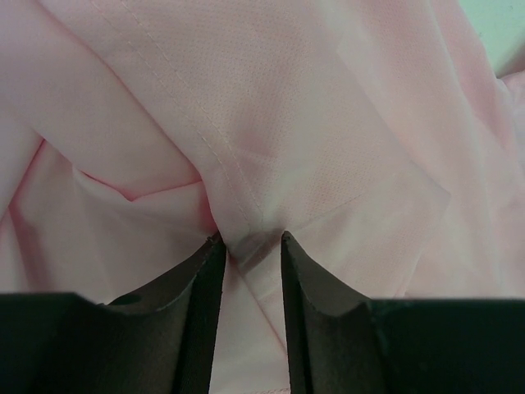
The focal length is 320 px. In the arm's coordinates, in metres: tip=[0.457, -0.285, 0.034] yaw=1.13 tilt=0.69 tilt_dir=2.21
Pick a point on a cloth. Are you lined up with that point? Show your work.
Cloth: at (247, 238)
Going straight down, the gripper lands at: (249, 251)
Error right in the image ~ -0.002 m
Error up in the image ~ 0.008 m
Image right, in the arm's axes = (cos(yaw), sin(yaw)) = (cos(1.13), sin(1.13)) = (0.427, 0.904)
Image up, in the arm's axes = (-sin(yaw), cos(yaw)) = (-0.904, 0.427)
Move = error right * image right + error up * image up = -0.002 * (0.427, 0.904) + 0.008 * (-0.904, 0.427) = (-0.008, 0.002) m
New position = tip + move = (0.457, -0.285) + (-0.008, 0.002) = (0.449, -0.283) m
Distance to move = sqrt((-0.008)**2 + 0.002**2) = 0.008 m
Lined up (within 0.02 m)? 0.008 < 0.02, so yes
